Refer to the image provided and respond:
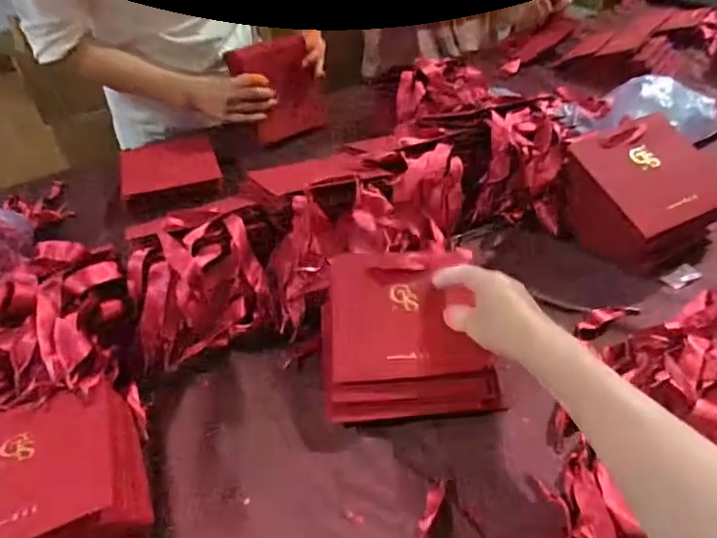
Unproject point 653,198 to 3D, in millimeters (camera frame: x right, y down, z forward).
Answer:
(326, -77, 598)

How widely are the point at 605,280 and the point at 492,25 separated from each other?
3.361 ft

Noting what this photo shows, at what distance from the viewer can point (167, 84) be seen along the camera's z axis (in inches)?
33.57

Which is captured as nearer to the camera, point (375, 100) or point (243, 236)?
point (243, 236)

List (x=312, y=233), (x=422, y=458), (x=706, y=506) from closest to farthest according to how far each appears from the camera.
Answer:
1. (x=706, y=506)
2. (x=422, y=458)
3. (x=312, y=233)

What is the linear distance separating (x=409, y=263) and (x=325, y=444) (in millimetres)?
193

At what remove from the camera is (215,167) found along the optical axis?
84.3 centimetres

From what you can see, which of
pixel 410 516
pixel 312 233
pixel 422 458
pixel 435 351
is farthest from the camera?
pixel 312 233

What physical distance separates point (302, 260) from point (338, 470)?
8.65 inches

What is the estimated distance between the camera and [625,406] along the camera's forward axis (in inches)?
14.21

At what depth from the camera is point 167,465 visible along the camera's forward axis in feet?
1.56

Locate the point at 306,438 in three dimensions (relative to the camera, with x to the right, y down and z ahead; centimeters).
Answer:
(-4.7, 15.4, 49.3)

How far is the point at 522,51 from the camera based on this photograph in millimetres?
1104

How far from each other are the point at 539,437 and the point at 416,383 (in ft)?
0.38

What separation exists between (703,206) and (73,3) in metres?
0.89

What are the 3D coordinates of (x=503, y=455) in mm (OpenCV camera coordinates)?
(125, 161, 467)

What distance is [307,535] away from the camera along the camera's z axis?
42.8 cm

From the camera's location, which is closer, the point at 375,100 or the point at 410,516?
the point at 410,516

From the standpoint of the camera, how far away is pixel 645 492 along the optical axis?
343mm

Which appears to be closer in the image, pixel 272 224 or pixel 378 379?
pixel 378 379

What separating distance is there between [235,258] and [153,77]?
17.49 inches

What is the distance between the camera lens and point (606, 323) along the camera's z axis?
0.56m

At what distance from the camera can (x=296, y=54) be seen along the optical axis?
917 mm
